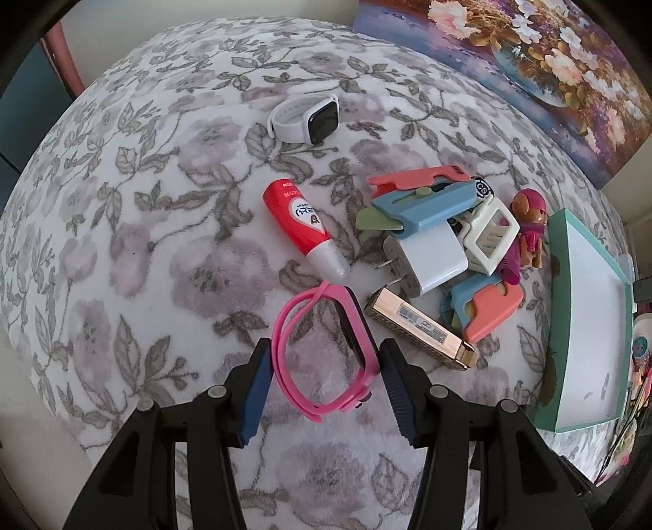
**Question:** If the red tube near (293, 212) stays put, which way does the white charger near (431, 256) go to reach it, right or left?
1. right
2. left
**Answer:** 2

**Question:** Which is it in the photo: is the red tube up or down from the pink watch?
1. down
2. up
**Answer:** 2

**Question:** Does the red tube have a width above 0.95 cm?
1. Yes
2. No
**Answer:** 1

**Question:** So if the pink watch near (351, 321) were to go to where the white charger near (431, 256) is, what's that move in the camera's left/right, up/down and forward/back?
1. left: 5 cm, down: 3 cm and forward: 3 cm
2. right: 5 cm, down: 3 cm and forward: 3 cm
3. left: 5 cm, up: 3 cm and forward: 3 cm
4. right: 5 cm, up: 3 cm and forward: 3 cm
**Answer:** 4

